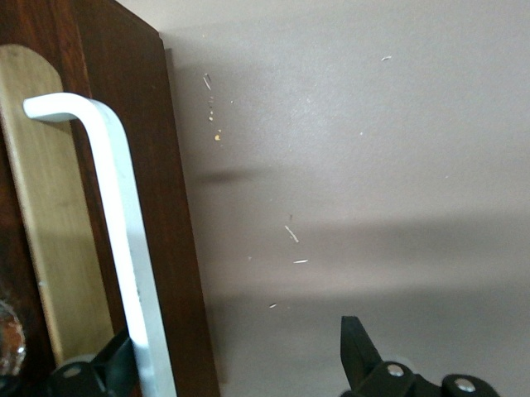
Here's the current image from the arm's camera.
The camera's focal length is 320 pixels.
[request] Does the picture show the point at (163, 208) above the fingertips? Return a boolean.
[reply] True
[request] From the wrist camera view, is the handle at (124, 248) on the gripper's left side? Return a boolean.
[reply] True
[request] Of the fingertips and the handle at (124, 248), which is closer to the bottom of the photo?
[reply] The fingertips
